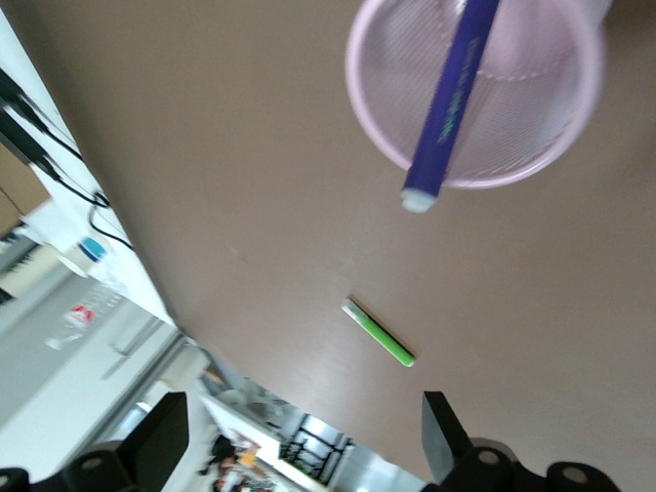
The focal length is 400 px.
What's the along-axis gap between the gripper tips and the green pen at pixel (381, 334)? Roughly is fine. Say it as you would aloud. Thirty-five centimetres
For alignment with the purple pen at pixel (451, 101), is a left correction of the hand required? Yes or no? No
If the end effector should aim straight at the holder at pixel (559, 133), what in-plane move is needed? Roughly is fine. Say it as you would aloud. Ten centimetres to the right, then eleven centimetres up
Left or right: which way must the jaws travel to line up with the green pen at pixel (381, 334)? Right
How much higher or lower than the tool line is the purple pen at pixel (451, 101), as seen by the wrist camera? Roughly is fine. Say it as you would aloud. Twelve centimetres up
